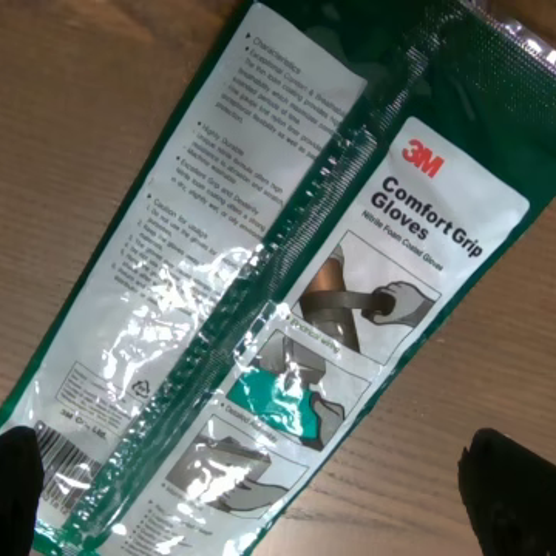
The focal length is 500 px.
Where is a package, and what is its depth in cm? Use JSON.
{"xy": [386, 125], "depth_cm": 17.9}
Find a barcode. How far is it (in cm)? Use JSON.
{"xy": [70, 468], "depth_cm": 22.4}
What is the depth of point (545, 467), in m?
0.07
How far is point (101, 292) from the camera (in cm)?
20.3
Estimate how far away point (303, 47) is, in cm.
17.6
